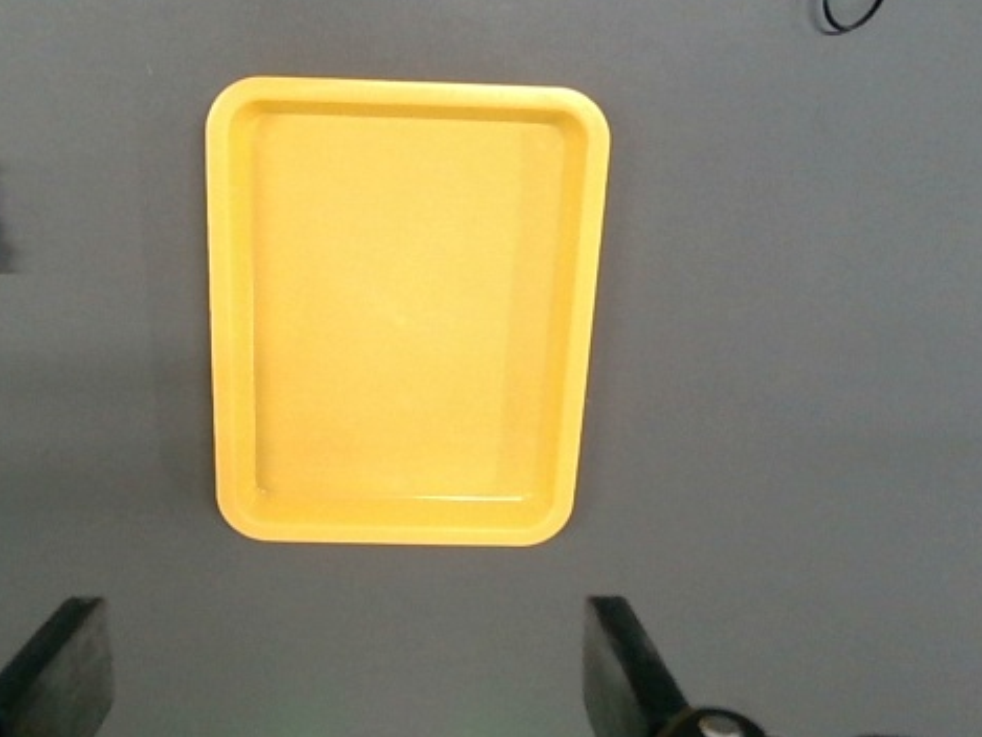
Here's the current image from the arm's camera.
the yellow tray width across ... 10.4 inches.
the yellow tray camera depth ... 22.6 inches.
